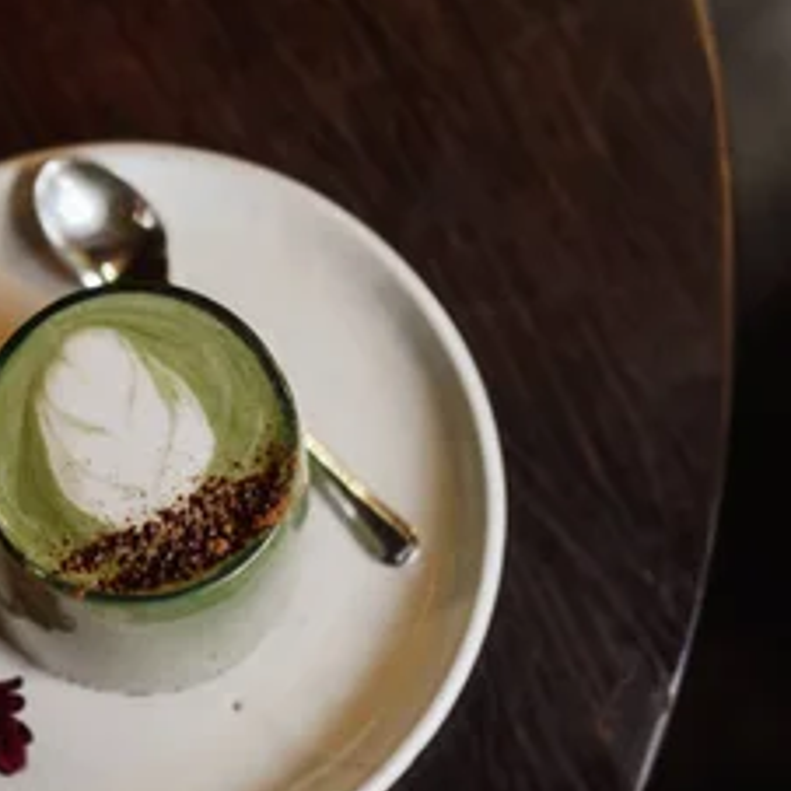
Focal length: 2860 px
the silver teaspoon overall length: 13.3 cm
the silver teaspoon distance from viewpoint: 70.2 cm
